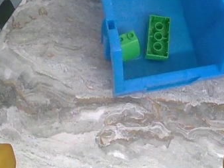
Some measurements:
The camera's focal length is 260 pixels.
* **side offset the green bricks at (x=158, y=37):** Right 6.0 centimetres.
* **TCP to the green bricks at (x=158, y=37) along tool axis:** 29.8 centimetres.
